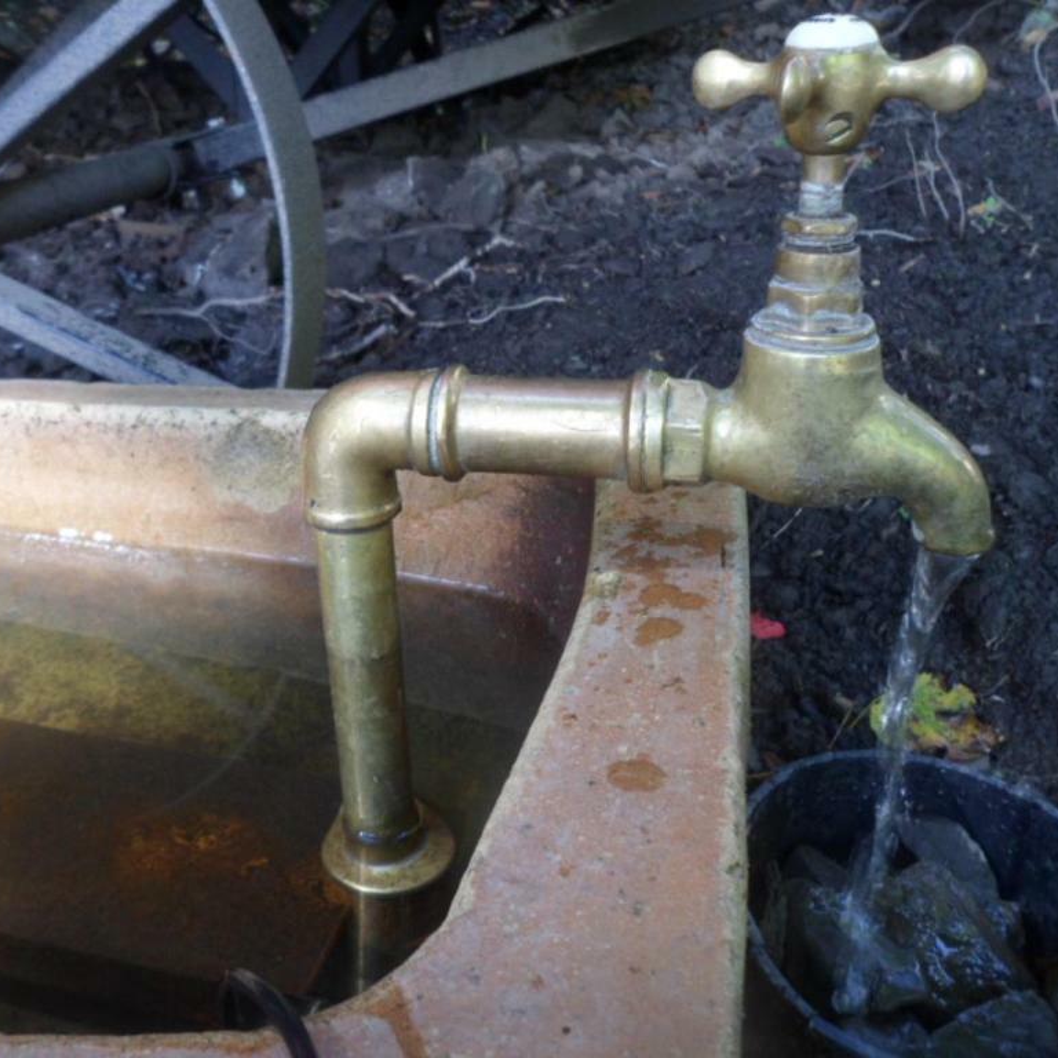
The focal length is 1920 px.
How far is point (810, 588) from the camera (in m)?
0.871
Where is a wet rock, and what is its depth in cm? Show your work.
Pixel: (948, 938)
Edge pixels: (896, 875), (995, 996)
Apparent span = √((995 - 896)² + (996 - 875)²) = 156 px
Real span ≈ 5.5 cm
Distance = focal length · real span / apparent span = 1920 · 5.5 / 156 = 67.7 cm
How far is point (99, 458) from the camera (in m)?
0.763
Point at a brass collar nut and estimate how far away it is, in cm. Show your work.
Pixel: (667, 430)
Edge pixels: (660, 486), (670, 375)
Apparent span = √((670 - 660)² + (486 - 375)²) = 111 px
Real span ≈ 3.2 cm
Distance = focal length · real span / apparent span = 1920 · 3.2 / 111 = 55.4 cm
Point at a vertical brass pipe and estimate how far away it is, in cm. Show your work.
Pixel: (367, 686)
Edge pixels: (351, 533), (380, 849)
Apparent span = √((380 - 351)² + (849 - 533)²) = 317 px
Real span ≈ 9.8 cm
Distance = focal length · real span / apparent span = 1920 · 9.8 / 317 = 59.4 cm
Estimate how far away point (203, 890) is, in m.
0.637
